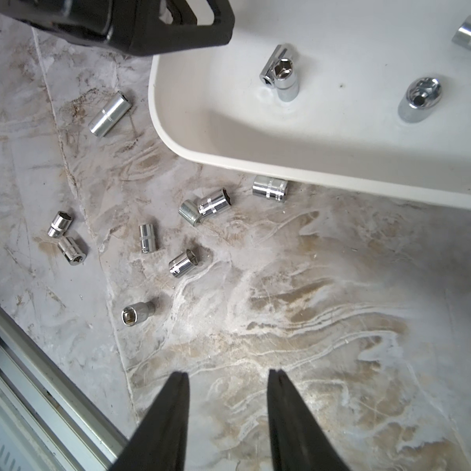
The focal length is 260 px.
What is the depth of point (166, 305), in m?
0.247
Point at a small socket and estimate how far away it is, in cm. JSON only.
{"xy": [73, 254], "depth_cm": 27.3}
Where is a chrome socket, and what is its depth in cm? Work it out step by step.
Location: (181, 265)
Endpoints: (170, 272), (195, 255)
Size in the image = √((195 - 170)² + (272 - 255)²) = 30 px
True size ≈ 2.5 cm
Depth = focal length × true size / size in the image = 260 × 2.5 / 30 = 21.7 cm
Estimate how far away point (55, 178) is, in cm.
30.3
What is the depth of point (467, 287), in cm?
17.1
